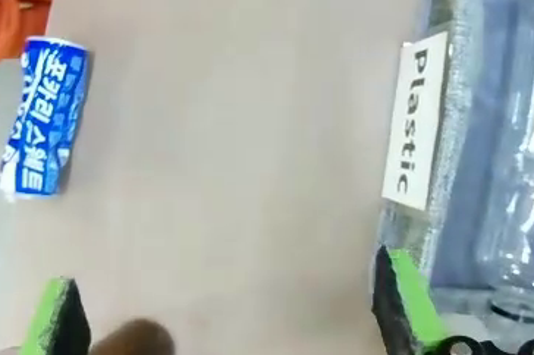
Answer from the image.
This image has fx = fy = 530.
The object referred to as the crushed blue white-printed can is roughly 0.12 metres long.
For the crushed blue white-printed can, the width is 0.05 metres.
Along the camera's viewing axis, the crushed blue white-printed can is 0.40 metres out.
